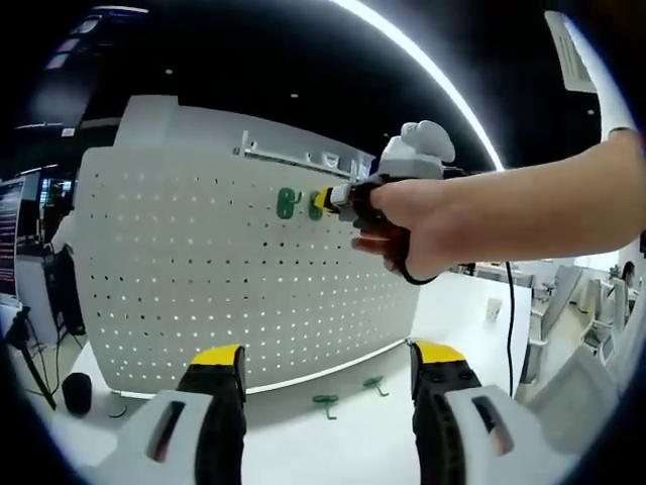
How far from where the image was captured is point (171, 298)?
0.715 ft

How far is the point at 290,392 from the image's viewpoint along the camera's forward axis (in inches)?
12.23

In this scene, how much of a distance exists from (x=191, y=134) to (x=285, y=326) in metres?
2.861

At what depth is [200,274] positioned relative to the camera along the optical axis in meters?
0.239

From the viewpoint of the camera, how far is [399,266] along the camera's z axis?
21.4 cm

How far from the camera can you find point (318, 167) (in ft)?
8.426

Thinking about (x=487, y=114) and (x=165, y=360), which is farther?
(x=487, y=114)

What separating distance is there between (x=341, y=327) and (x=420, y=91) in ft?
9.199

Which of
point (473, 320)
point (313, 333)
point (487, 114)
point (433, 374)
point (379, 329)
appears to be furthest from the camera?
point (487, 114)

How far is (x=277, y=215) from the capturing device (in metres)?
0.291

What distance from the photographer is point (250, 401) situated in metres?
0.267

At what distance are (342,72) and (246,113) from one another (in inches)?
56.36

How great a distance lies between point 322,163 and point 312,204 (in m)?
2.624

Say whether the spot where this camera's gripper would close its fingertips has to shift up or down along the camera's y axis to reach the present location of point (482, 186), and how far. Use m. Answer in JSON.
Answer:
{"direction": "up", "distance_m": 0.088}

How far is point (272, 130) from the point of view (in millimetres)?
2665

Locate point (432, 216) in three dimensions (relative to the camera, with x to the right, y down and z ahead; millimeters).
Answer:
(71, -20, 130)

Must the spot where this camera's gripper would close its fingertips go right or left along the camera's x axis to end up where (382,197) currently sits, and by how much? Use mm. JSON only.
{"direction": "right", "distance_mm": 53}

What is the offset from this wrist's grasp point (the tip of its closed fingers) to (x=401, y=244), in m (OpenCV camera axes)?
(0.084, -0.053, 0.098)

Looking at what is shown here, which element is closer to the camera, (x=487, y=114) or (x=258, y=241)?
(x=258, y=241)

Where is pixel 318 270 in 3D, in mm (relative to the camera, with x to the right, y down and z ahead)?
(-12, 38, 341)

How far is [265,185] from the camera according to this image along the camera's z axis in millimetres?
276

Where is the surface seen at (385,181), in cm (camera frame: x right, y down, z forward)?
(5.8, -6.3, 19.6)

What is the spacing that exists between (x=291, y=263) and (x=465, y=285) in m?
1.419

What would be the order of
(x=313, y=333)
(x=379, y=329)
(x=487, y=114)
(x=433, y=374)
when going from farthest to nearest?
(x=487, y=114) → (x=379, y=329) → (x=313, y=333) → (x=433, y=374)

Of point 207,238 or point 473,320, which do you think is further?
point 473,320

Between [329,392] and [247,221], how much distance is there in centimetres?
31.9

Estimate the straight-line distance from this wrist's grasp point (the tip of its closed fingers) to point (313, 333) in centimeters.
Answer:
24.9
